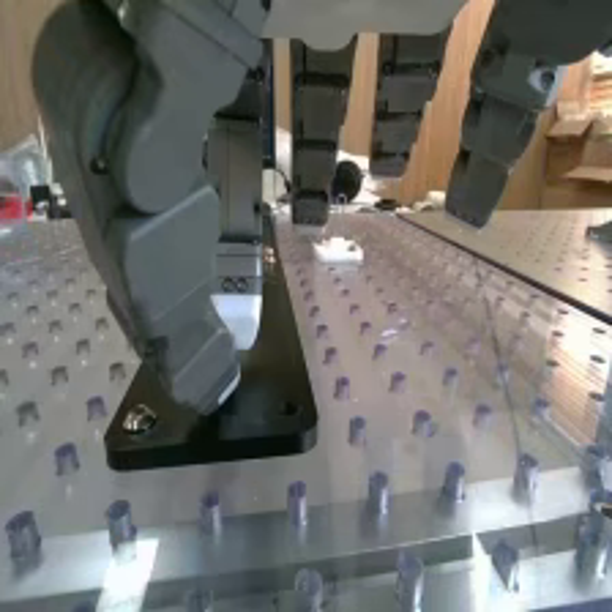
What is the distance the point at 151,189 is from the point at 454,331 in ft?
0.581

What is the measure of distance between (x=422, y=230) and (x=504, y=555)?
0.379 m

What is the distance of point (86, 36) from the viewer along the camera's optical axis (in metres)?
0.061

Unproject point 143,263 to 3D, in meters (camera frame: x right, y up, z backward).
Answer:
(-0.031, 0.006, -0.069)

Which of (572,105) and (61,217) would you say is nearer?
(61,217)

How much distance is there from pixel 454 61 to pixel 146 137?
3.139 metres

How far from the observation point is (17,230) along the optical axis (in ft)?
1.461

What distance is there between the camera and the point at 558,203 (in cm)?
293.0

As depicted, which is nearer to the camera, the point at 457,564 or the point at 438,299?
the point at 457,564

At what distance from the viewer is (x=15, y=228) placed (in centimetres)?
46.1

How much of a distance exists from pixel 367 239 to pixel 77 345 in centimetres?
28.8

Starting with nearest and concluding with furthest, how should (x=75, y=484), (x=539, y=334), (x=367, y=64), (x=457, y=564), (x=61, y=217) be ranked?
(x=457, y=564) → (x=75, y=484) → (x=539, y=334) → (x=61, y=217) → (x=367, y=64)

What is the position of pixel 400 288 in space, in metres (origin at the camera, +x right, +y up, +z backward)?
(0.064, 0.009, -0.266)

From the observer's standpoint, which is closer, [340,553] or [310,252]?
[340,553]

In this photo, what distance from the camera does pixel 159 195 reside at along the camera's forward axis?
6.6cm

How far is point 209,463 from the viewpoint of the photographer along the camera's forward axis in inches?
4.68

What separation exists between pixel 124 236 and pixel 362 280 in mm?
226

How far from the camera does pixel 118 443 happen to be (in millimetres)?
115

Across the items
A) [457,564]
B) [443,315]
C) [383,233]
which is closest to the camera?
[457,564]

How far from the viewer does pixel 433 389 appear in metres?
0.156

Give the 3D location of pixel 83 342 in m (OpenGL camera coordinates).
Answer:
(-0.116, -0.015, -0.190)

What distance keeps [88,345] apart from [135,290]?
142 millimetres

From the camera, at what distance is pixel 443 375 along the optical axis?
0.165 m
